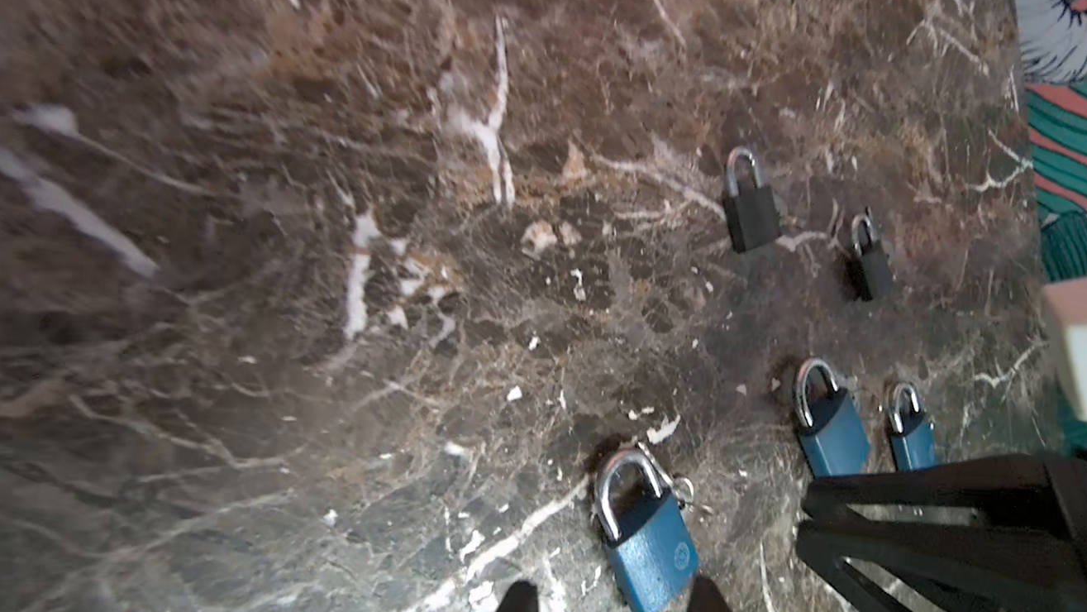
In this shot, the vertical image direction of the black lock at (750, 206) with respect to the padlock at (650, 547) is up.
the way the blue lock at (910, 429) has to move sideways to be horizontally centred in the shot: left.
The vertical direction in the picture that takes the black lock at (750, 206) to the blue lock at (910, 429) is down.
